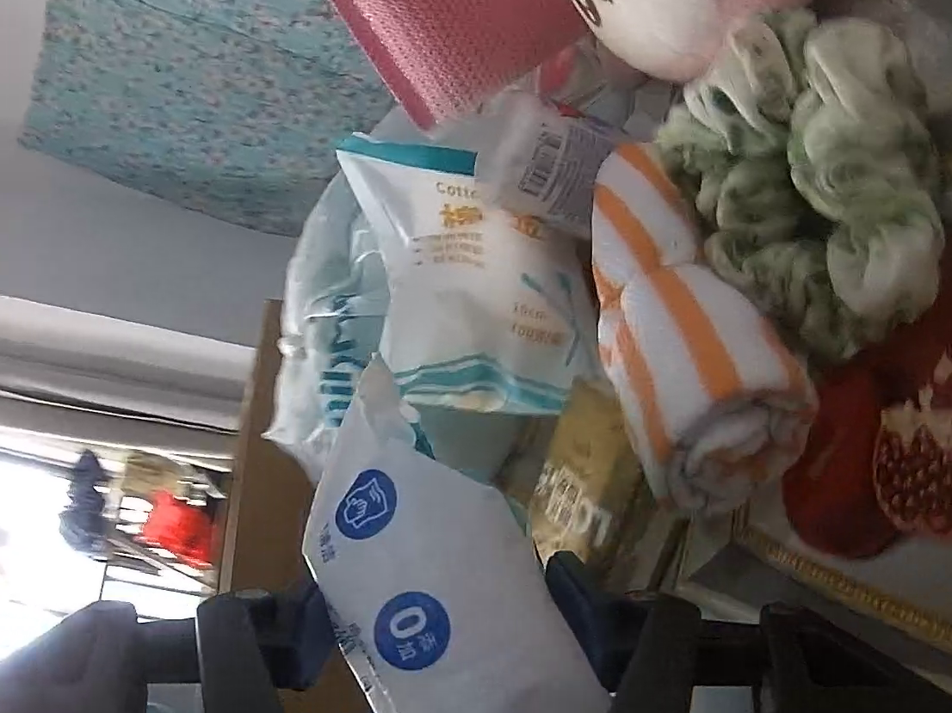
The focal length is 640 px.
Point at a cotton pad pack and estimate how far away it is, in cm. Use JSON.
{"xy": [490, 310], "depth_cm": 24.8}
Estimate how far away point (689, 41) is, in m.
0.16
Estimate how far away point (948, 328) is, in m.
0.13
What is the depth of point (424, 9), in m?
0.20
